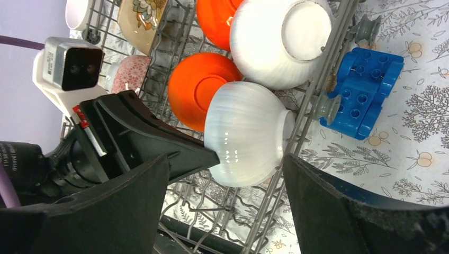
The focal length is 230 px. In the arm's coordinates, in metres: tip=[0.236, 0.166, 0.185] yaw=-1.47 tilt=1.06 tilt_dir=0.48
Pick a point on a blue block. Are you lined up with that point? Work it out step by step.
Blue block: at (370, 70)
Spot straight below the gripper: (272, 153)
Gap right in the image ≈ 0.081 m
Gap up in the image ≈ 0.082 m
Image right, in the arm's axes = (cos(yaw), sin(yaw)) = (cos(-1.47), sin(-1.47)) = (0.101, -0.995)
Image up, in the arm's axes = (-sin(yaw), cos(yaw)) = (0.995, 0.101)
Move = gap right × image right + gap up × image up = 0.081 × (0.101, -0.995) + 0.082 × (0.995, 0.101) = (0.090, -0.072) m
Target = tip + move = (0.236, 0.166) + (0.090, -0.072) = (0.326, 0.094) m
Distance to move = √(0.090² + (-0.072)²) = 0.115 m
Lined up (within 0.02 m)? 0.115 ≥ 0.02, so no
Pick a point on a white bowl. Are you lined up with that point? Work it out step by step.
White bowl: at (279, 28)
Spot straight below the gripper: (272, 153)
Gap right in the image ≈ 0.010 m
Gap up in the image ≈ 0.120 m
Image right, in the arm's axes = (cos(yaw), sin(yaw)) = (cos(-1.47), sin(-1.47)) = (0.101, -0.995)
Image up, in the arm's axes = (-sin(yaw), cos(yaw)) = (0.995, 0.101)
Move = gap right × image right + gap up × image up = 0.010 × (0.101, -0.995) + 0.120 × (0.995, 0.101) = (0.120, 0.002) m
Target = tip + move = (0.236, 0.166) + (0.120, 0.002) = (0.356, 0.168) m
Distance to move = √(0.120² + 0.002²) = 0.120 m
Lined up (within 0.02 m)? 0.120 ≥ 0.02, so no
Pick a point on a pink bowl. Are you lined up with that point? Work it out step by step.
Pink bowl: at (131, 71)
Spot straight below the gripper: (272, 153)
Gap right in the image ≈ -0.240 m
Gap up in the image ≈ 0.127 m
Image right, in the arm's axes = (cos(yaw), sin(yaw)) = (cos(-1.47), sin(-1.47)) = (0.101, -0.995)
Image up, in the arm's axes = (-sin(yaw), cos(yaw)) = (0.995, 0.101)
Move = gap right × image right + gap up × image up = -0.240 × (0.101, -0.995) + 0.127 × (0.995, 0.101) = (0.102, 0.252) m
Target = tip + move = (0.236, 0.166) + (0.102, 0.252) = (0.338, 0.418) m
Distance to move = √(0.102² + 0.252²) = 0.272 m
Lined up (within 0.02 m)? 0.272 ≥ 0.02, so no
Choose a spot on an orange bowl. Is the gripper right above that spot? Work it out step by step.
Orange bowl: at (206, 70)
Spot straight below the gripper: (272, 153)
Gap right in the image ≈ -0.086 m
Gap up in the image ≈ 0.099 m
Image right, in the arm's axes = (cos(yaw), sin(yaw)) = (cos(-1.47), sin(-1.47)) = (0.101, -0.995)
Image up, in the arm's axes = (-sin(yaw), cos(yaw)) = (0.995, 0.101)
Move = gap right × image right + gap up × image up = -0.086 × (0.101, -0.995) + 0.099 × (0.995, 0.101) = (0.090, 0.096) m
Target = tip + move = (0.236, 0.166) + (0.090, 0.096) = (0.326, 0.262) m
Distance to move = √(0.090² + 0.096²) = 0.132 m
Lined up (within 0.02 m)? 0.132 ≥ 0.02, so no
